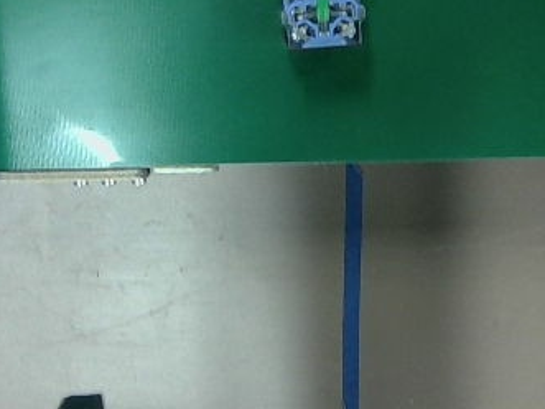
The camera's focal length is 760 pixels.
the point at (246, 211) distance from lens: 44.8 cm.
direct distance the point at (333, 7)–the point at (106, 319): 23.8 cm.
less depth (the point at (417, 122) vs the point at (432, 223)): The point at (417, 122).
